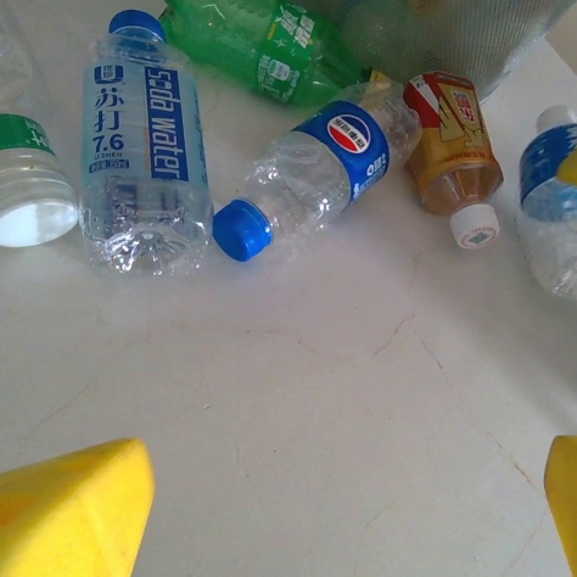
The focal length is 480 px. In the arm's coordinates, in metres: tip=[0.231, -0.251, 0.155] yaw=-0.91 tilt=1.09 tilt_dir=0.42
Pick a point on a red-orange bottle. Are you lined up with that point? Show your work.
Red-orange bottle: pixel (452, 151)
Where the gripper would land if it went straight down: (213, 537)
Error right in the image ≈ 0.115 m
Error up in the image ≈ 0.229 m
Image right, in the arm's axes = (cos(yaw), sin(yaw)) = (cos(-0.91), sin(-0.91)) = (0.614, -0.790)
Image up, in the arm's axes = (-sin(yaw), cos(yaw)) = (0.790, 0.614)
Move = error right × image right + error up × image up = 0.115 × (0.614, -0.790) + 0.229 × (0.790, 0.614) = (0.252, 0.050) m
New position = tip + move = (0.231, -0.251) + (0.252, 0.050) = (0.483, -0.201) m
Length of the move = √(0.252² + 0.050²) = 0.257 m
Lined up (within 0.02 m)? 0.257 ≥ 0.02, so no
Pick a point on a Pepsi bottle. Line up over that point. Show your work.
Pepsi bottle: pixel (315, 163)
Where the gripper would land if it went straight down: (213, 537)
Error right in the image ≈ 0.019 m
Error up in the image ≈ 0.176 m
Image right, in the arm's axes = (cos(yaw), sin(yaw)) = (cos(-0.91), sin(-0.91)) = (0.614, -0.790)
Image up, in the arm's axes = (-sin(yaw), cos(yaw)) = (0.790, 0.614)
Move = error right × image right + error up × image up = 0.019 × (0.614, -0.790) + 0.176 × (0.790, 0.614) = (0.151, 0.093) m
New position = tip + move = (0.231, -0.251) + (0.151, 0.093) = (0.382, -0.158) m
Length of the move = √(0.151² + 0.093²) = 0.177 m
Already lined up (within 0.02 m)? 0.177 ≥ 0.02, so no
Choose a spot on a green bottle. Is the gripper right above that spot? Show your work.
Green bottle: pixel (261, 41)
Where the gripper would land if it went straight down: (213, 537)
Error right in the image ≈ -0.021 m (measured parallel to the ground, though from here the point appears right of the landing spot)
Error up in the image ≈ 0.273 m
Image right, in the arm's axes = (cos(yaw), sin(yaw)) = (cos(-0.91), sin(-0.91)) = (0.614, -0.790)
Image up, in the arm's axes = (-sin(yaw), cos(yaw)) = (0.790, 0.614)
Move = error right × image right + error up × image up = -0.021 × (0.614, -0.790) + 0.273 × (0.790, 0.614) = (0.203, 0.184) m
New position = tip + move = (0.231, -0.251) + (0.203, 0.184) = (0.434, -0.067) m
Length of the move = √(0.203² + 0.184²) = 0.274 m
Lined up (within 0.02 m)? 0.274 ≥ 0.02, so no
